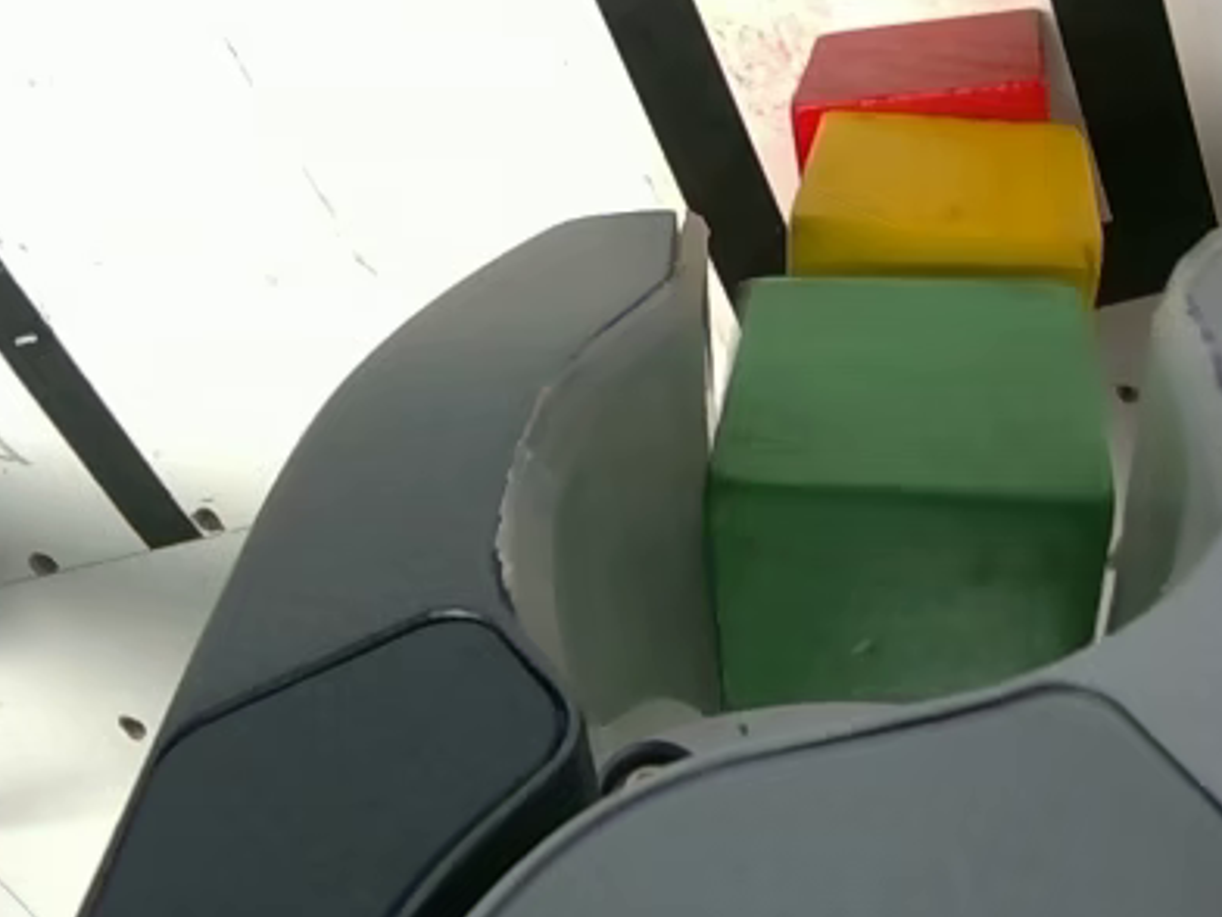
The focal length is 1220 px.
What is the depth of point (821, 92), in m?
0.20
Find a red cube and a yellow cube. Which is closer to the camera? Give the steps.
Red cube: pixel (974, 63), depth ~ 19.7 cm
Yellow cube: pixel (905, 194), depth ~ 16.7 cm
Compare the depths: 16.7 < 19.7
Closer to the camera: yellow cube
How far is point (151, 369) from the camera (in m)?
0.30
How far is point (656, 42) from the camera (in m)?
0.23
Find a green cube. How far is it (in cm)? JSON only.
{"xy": [974, 562], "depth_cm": 11.8}
